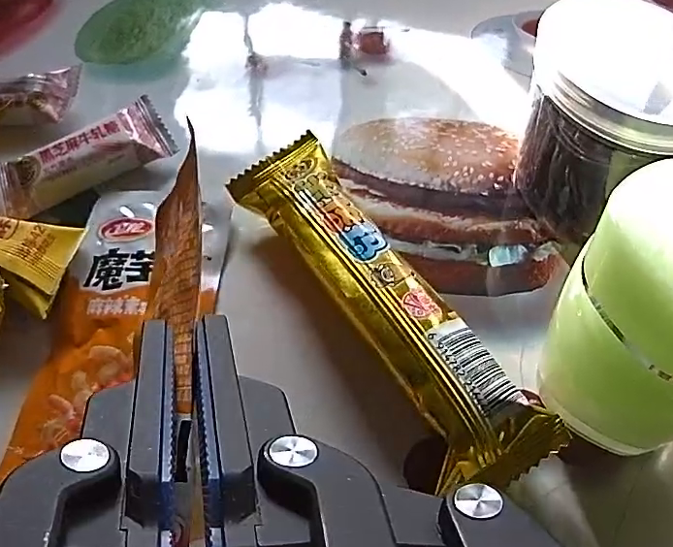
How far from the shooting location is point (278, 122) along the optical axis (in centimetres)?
23.8

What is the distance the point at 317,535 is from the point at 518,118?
203 millimetres

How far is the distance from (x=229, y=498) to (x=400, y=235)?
0.445 feet

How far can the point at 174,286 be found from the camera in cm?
13.4

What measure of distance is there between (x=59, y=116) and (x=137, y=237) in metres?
0.09

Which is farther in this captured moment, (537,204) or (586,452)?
(537,204)

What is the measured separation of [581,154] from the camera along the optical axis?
173mm

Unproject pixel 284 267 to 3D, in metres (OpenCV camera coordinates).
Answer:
(-0.017, -0.002, 0.195)

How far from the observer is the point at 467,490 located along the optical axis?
0.08 meters

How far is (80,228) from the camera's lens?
0.635 feet

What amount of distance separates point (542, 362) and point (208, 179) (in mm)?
137

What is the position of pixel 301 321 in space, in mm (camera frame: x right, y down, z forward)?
(-11, 15, 183)

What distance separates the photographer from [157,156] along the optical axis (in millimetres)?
222

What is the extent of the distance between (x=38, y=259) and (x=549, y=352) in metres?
0.16

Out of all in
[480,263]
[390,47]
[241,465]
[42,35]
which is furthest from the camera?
[42,35]

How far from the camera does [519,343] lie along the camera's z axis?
0.18m

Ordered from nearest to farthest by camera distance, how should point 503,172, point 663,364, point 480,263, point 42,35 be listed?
1. point 663,364
2. point 480,263
3. point 503,172
4. point 42,35

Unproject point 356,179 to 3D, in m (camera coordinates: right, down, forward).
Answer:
(0.008, -0.034, 0.217)

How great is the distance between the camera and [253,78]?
0.842ft

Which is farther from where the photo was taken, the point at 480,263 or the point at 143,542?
the point at 480,263

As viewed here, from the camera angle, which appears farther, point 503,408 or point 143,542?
point 503,408

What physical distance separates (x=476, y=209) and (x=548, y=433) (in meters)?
0.09

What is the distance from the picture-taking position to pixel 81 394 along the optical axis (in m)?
0.16
